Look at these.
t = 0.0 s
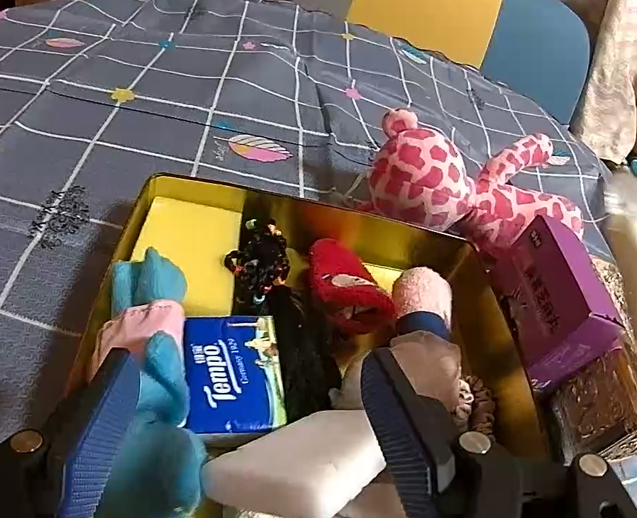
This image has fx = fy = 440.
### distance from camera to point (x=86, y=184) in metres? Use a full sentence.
The distance from the camera to point (x=86, y=184) is 0.333 metres.

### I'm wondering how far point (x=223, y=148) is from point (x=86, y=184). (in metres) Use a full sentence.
The 3D distance between point (x=86, y=184) and point (x=223, y=148) comes to 0.151 metres.

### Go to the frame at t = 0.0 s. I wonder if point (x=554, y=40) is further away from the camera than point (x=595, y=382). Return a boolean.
True

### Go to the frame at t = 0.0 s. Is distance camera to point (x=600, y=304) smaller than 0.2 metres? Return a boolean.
False

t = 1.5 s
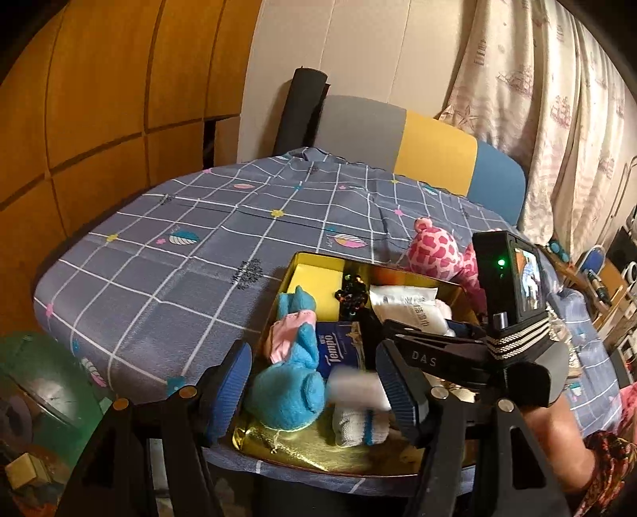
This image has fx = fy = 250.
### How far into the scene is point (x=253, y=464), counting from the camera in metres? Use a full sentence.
In this image, the depth of point (x=253, y=464) is roughly 0.183 metres.

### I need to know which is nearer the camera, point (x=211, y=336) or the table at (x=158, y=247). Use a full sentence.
In the depth comparison of point (x=211, y=336) and the table at (x=158, y=247), the closer one is point (x=211, y=336).

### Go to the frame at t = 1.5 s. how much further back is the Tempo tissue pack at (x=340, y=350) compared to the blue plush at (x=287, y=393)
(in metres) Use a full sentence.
How much farther the Tempo tissue pack at (x=340, y=350) is than the blue plush at (x=287, y=393) from the camera: 0.077 metres.

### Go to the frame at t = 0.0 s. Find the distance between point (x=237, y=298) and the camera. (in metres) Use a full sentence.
The depth at point (x=237, y=298) is 0.275 metres.

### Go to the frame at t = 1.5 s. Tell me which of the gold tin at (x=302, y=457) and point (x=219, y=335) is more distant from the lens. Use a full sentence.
When the gold tin at (x=302, y=457) and point (x=219, y=335) are compared by camera distance, the farther is point (x=219, y=335).

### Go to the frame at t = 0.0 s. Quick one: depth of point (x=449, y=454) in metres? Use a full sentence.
As far as I can tell, point (x=449, y=454) is 0.078 metres from the camera.

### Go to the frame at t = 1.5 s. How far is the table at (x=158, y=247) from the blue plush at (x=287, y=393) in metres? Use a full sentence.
Going straight from the table at (x=158, y=247) to the blue plush at (x=287, y=393) covers 0.368 metres.

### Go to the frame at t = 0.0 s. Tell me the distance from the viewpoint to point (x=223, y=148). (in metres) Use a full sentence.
The distance between the lens and point (x=223, y=148) is 0.432 metres.

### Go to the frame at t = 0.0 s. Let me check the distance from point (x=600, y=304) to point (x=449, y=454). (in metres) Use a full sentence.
Point (x=449, y=454) lies at a distance from point (x=600, y=304) of about 0.244 metres.

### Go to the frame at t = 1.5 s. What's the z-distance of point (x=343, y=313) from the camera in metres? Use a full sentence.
As far as I can tell, point (x=343, y=313) is 0.302 metres from the camera.

